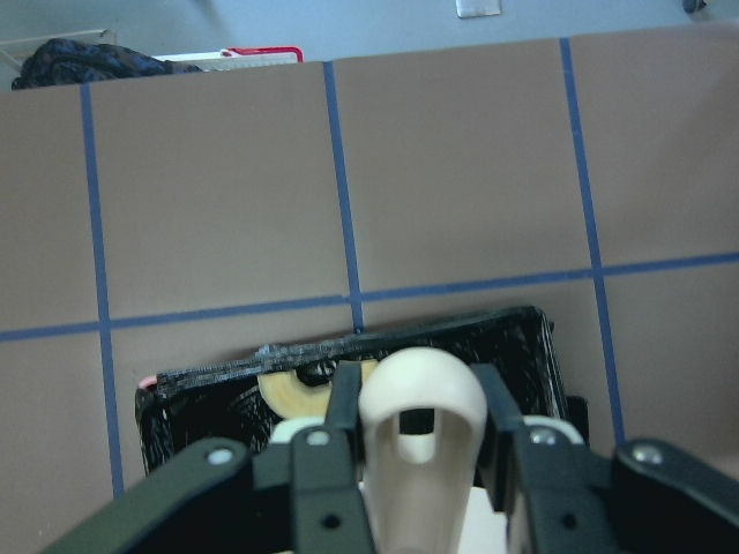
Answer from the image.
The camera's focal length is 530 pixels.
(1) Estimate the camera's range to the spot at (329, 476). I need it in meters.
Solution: 0.093
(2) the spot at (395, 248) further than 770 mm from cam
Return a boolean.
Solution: false
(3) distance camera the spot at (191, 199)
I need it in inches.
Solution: 20.5
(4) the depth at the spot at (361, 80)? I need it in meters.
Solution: 0.534
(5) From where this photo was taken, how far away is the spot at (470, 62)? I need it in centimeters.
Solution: 53.5
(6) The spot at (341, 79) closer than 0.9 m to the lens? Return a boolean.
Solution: true
